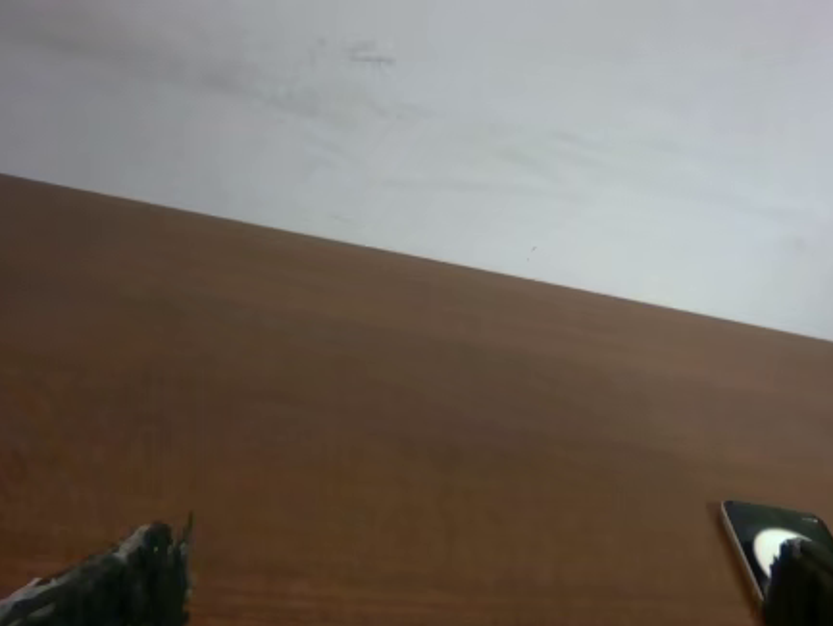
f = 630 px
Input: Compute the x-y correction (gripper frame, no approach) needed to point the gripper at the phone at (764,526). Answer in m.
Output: 0.171 m right / 0.199 m down
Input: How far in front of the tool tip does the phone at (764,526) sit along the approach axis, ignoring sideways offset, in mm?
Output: about 229 mm
